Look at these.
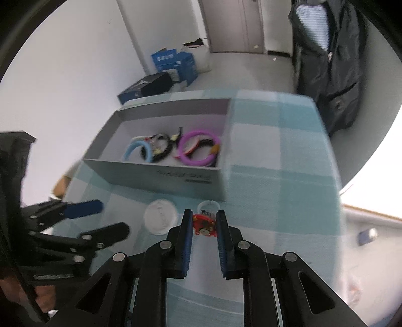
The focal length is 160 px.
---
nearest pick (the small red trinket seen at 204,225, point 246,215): The small red trinket seen at 204,225.
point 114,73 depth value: 79.1 centimeters.
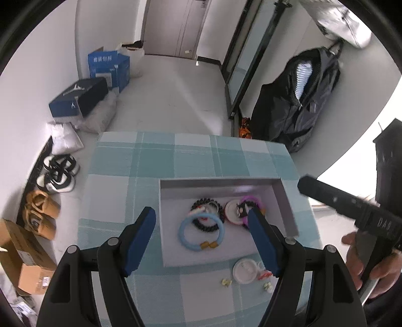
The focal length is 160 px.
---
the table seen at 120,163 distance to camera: 23.5 centimeters.
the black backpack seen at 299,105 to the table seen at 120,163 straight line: 50.0 centimeters.
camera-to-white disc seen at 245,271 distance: 19.0 centimeters.
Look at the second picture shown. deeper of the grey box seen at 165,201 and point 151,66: Point 151,66.
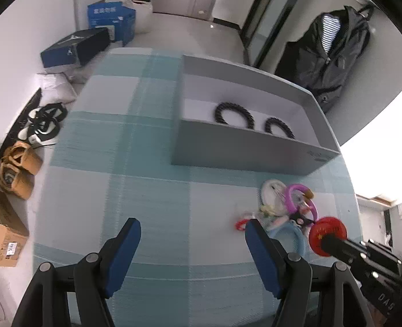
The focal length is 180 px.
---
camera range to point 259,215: 16.6 centimeters.
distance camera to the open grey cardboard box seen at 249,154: 15.6 centimeters.
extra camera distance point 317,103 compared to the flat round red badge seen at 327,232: 6.3 centimeters.
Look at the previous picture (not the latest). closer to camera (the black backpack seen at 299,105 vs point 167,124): The black backpack seen at 299,105.
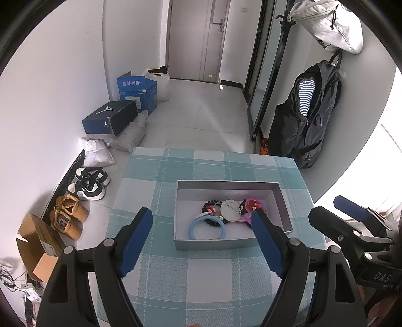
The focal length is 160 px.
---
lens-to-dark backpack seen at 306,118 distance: 40.5 centimeters.
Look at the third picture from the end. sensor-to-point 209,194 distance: 22.7 centimeters.
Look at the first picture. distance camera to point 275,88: 103.7 centimeters.
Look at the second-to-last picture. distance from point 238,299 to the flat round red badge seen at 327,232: 10.7 centimeters.
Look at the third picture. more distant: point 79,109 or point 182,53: Point 182,53.
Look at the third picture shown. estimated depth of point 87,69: 65.1 centimeters.
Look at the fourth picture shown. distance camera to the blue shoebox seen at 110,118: 75.4 centimeters.
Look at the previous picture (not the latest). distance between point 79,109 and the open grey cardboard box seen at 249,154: 19.6 centimeters.
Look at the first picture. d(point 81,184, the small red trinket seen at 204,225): 25.3 centimeters.
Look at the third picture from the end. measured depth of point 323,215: 85.1 centimeters.
